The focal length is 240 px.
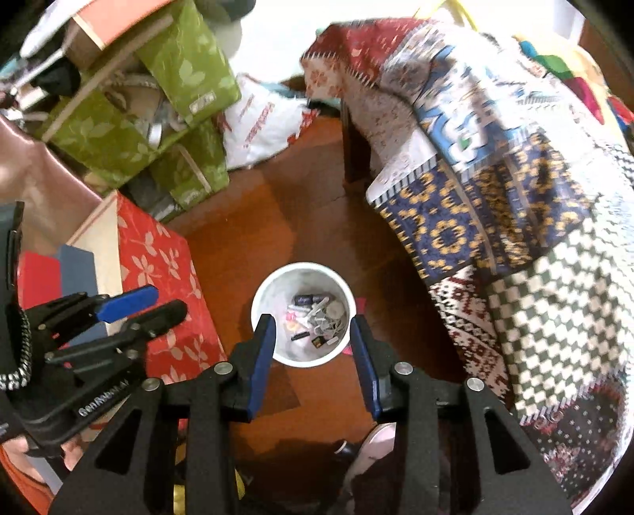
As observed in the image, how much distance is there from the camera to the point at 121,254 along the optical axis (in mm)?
371

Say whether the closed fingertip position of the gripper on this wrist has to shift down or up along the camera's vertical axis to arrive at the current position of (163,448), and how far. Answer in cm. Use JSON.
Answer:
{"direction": "down", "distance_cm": 1.7}

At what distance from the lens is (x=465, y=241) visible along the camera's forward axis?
24.2 centimetres

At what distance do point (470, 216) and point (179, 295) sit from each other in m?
0.59

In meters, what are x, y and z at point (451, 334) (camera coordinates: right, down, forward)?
(0.185, 0.095, 0.270)

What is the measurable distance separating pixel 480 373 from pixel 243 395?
1.024ft

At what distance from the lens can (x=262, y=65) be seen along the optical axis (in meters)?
0.72

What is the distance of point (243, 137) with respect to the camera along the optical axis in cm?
68.8

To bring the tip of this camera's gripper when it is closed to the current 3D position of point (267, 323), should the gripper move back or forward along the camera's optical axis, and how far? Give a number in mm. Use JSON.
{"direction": "back", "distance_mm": 20}

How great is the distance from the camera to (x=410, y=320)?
1.851 feet

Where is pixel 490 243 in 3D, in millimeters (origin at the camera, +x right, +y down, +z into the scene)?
(202, -21, 219)

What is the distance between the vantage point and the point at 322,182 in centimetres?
71.7

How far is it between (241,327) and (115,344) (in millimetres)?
553

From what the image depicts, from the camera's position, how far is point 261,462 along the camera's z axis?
50.0 cm

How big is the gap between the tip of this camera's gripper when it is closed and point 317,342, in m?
0.46

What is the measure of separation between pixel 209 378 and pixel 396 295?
1.900 ft

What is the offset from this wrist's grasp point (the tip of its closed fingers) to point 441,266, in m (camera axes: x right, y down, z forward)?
(0.158, -0.031, 0.137)

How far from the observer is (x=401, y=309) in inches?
22.67

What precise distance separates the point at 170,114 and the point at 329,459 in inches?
35.90

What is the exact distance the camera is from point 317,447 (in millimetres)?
499

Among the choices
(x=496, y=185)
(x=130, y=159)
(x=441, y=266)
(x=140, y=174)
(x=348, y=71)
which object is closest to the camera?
(x=496, y=185)

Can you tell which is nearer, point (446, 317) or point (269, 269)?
point (446, 317)

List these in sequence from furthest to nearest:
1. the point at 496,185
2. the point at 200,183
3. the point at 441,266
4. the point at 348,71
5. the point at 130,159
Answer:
the point at 200,183, the point at 130,159, the point at 348,71, the point at 441,266, the point at 496,185

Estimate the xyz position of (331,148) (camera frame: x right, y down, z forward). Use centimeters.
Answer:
(7.2, -38.1, 75.4)

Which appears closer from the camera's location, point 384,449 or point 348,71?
point 348,71

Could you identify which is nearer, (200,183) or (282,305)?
(282,305)

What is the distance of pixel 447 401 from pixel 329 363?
1.773 feet
